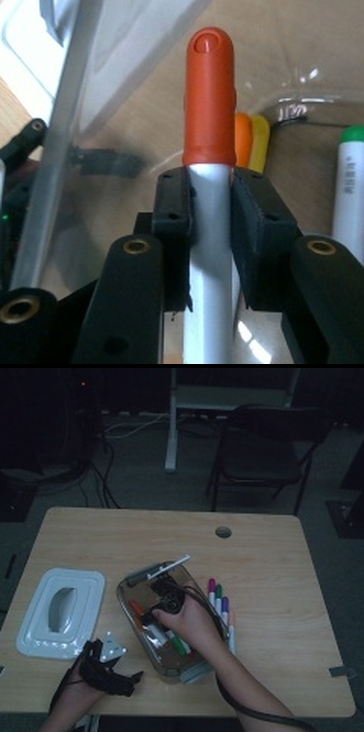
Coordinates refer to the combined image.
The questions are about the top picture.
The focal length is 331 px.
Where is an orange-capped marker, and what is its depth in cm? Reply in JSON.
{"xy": [210, 97], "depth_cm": 11.2}
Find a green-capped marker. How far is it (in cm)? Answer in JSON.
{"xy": [355, 185], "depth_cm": 15.6}
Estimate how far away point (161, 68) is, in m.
0.234
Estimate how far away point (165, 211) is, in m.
0.083
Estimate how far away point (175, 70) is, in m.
0.229
